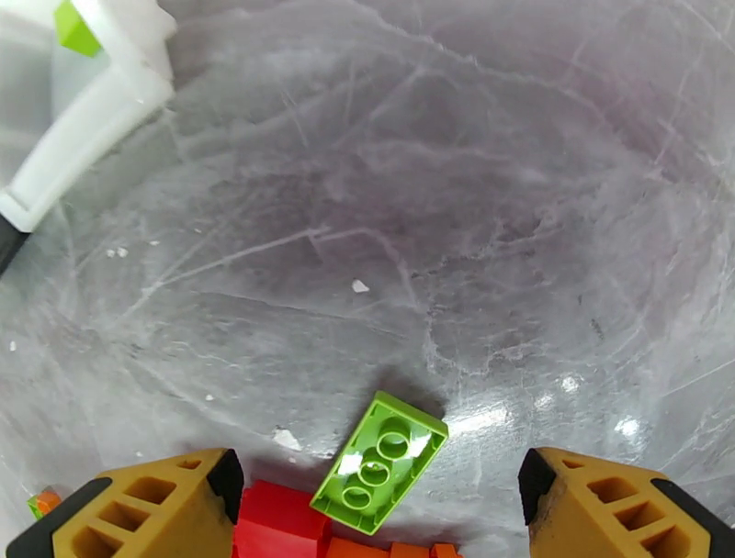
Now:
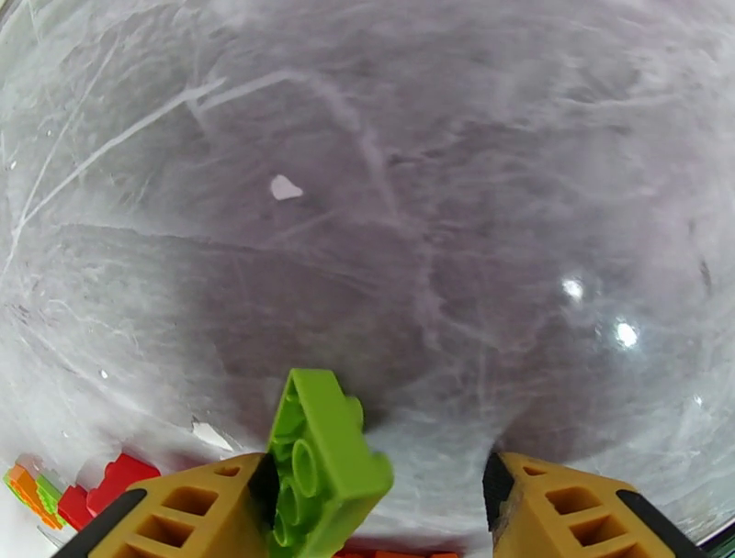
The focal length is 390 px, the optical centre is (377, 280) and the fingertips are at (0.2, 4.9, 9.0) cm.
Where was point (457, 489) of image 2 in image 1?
[450, 476]
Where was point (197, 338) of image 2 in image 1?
[296, 368]
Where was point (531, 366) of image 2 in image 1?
[488, 384]
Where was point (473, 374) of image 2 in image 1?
[455, 389]
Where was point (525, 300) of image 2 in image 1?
[481, 345]
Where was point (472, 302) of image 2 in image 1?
[453, 346]
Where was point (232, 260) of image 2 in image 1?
[327, 323]
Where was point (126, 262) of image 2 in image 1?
[253, 320]
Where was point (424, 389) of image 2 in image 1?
[428, 398]
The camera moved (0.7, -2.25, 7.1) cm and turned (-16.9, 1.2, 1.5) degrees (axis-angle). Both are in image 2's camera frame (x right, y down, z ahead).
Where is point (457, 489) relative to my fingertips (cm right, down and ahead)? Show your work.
Match in image 1: (450, 476)
Lens distortion: small
Without the rotation = (450, 476) rotated by (16.9, -1.2, -1.5) degrees = (438, 345)
Disparity in y = 345 - 489 = -144 px
Pixels from centre = 345 - 280 = 65 px
Depth = (focal length * move down - pixels from centre * move ahead) / disparity = (390 * (-2.25) - 65 * 7.1) / (-144) = (-877.5 - 461.5) / (-144) = -1339 / (-144) = 9.3 cm
Right of the camera ~ 2.2 cm
Down from the camera ~ 5.8 cm
From the fingertips = (right, down, depth) - fingertips = (2.2, 5.8, 9.3) - (0.2, 4.9, 9.0) = (2.0, 0.9, 0.3) cm
Between the fingers? yes
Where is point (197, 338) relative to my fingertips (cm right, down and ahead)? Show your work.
Match in image 1: (296, 368)
Lens distortion: too large to triangulate
Depth ~ 8.4 cm
Right of the camera ~ -4.2 cm
Down from the camera ~ 1.4 cm
From the fingertips = (right, down, depth) - fingertips = (-4.2, 1.4, 8.4) - (0.2, 4.9, 9.0) = (-4.4, -3.5, -0.6) cm
Between the fingers? no
